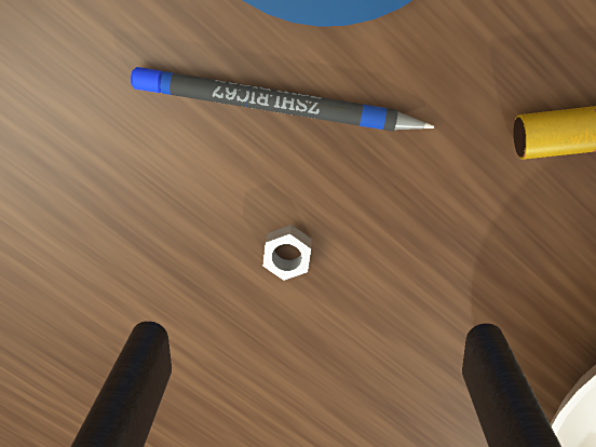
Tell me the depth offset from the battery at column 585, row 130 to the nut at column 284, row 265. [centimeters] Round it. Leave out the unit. 4
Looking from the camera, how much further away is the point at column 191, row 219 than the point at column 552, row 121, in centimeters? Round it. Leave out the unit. 3
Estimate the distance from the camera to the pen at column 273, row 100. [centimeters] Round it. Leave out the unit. 18
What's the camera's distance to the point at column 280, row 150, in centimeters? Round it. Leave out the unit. 20
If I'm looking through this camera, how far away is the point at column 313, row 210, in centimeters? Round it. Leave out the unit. 20
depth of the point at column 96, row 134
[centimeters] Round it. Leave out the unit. 20
